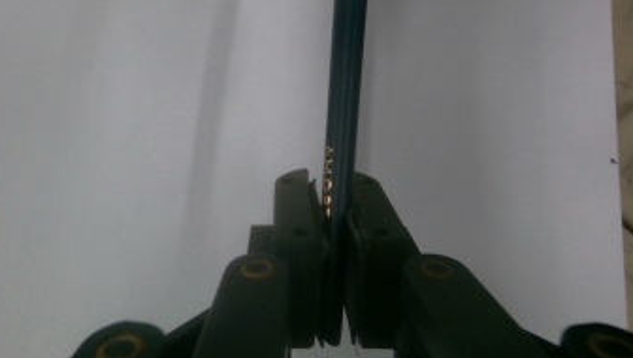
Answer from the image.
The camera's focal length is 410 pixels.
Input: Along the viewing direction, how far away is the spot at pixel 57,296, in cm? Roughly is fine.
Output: Approximately 13 cm.
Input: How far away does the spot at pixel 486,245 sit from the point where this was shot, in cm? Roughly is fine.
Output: Approximately 15 cm.
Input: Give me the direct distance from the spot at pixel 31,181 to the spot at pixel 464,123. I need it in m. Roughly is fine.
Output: Approximately 0.16 m.
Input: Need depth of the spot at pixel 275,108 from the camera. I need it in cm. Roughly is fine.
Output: Approximately 15 cm.
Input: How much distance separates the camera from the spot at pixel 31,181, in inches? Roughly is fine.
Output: Approximately 5 in.
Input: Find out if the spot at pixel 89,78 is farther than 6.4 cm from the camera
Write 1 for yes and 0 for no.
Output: 1
